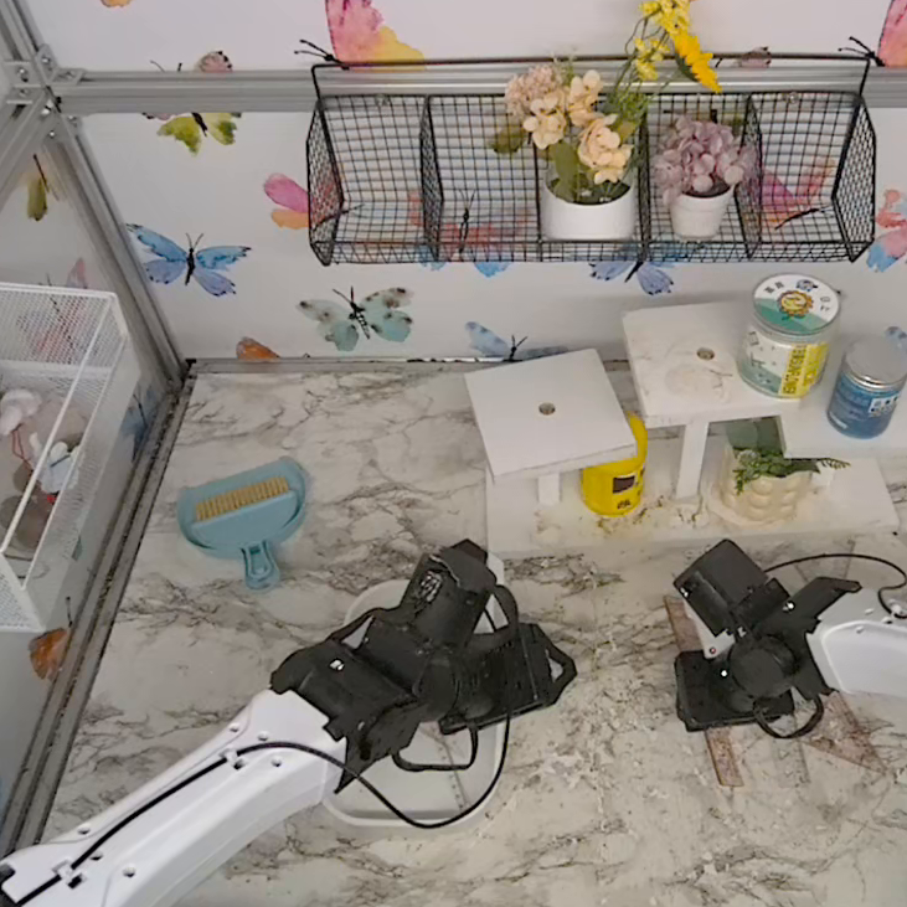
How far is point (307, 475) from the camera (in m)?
1.125
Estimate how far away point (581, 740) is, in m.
0.918
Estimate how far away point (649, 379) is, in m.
0.912
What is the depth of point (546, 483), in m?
1.054
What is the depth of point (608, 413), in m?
0.972
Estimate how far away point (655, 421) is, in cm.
88.3
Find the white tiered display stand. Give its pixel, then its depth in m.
(675, 451), 1.030 m
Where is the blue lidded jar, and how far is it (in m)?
(871, 374), 0.894 m
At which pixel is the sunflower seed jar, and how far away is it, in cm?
(786, 356), 84.6 cm
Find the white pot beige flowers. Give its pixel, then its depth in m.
(578, 204), 0.923 m
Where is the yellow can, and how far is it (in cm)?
(613, 489), 102.1 cm
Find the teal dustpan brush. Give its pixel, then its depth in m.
(245, 511), 1.071 m
